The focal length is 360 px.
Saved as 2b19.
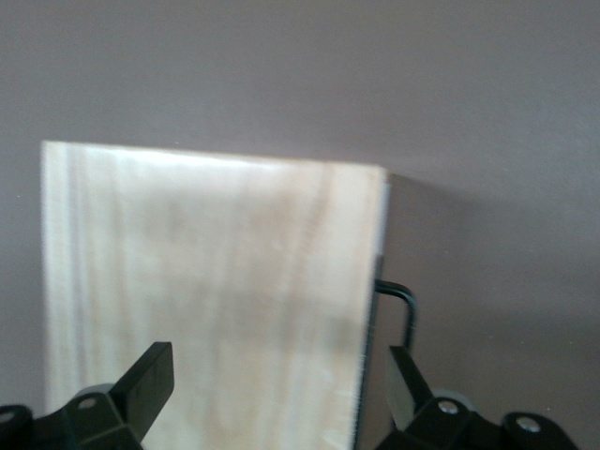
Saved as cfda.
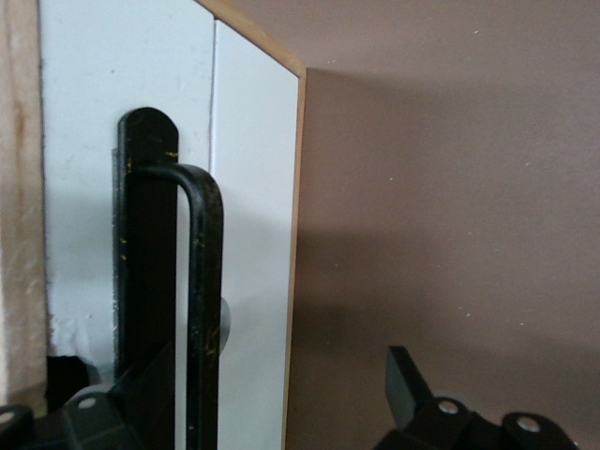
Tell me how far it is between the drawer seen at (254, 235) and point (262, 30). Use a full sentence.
Measured in 3D, the distance from the drawer seen at (254, 235) to point (262, 30) is 0.125 m.
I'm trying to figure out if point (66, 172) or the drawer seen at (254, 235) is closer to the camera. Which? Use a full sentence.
Comparing how far point (66, 172) and the drawer seen at (254, 235) are from the camera, the nearer is point (66, 172).
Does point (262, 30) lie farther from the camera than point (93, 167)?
yep
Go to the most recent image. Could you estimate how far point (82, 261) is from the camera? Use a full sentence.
The camera sees point (82, 261) at a depth of 0.126 m.
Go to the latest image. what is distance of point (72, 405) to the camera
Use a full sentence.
Point (72, 405) lies at roughly 0.105 m from the camera.
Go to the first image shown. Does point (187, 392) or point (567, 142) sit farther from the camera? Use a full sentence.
Comparing point (567, 142) and point (187, 392), the more distant object is point (567, 142).
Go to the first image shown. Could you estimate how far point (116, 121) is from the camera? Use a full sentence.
Point (116, 121) lies at roughly 0.503 m from the camera.
